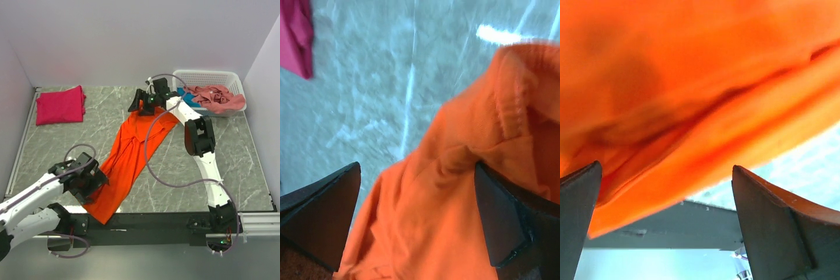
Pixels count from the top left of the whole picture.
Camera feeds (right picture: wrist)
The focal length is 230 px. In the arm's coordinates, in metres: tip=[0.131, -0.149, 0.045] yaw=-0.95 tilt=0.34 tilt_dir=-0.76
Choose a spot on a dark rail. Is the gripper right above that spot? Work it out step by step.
Dark rail: at (681, 224)
Where the gripper would land: (658, 149)
Gap right in the picture ≈ 0.030 m
Gap up in the picture ≈ -0.194 m
Picture right, in the arm's axes = (cos(yaw), sin(yaw)) = (cos(-0.95), sin(-0.95)) = (0.582, -0.813)
Picture up, in the arm's axes = (-sin(yaw), cos(yaw)) = (0.813, 0.582)
Move = gap right · picture right + gap up · picture up = 0.030 · (0.582, -0.813) + (-0.194) · (0.813, 0.582) = (-0.140, -0.137) m
Target = tip + move = (0.131, -0.149) + (-0.140, -0.137) = (-0.009, -0.286) m
Distance to move = √((-0.140)² + (-0.137)²) = 0.196 m
Lined up (within 0.02 m)? 0.196 ≥ 0.02, so no
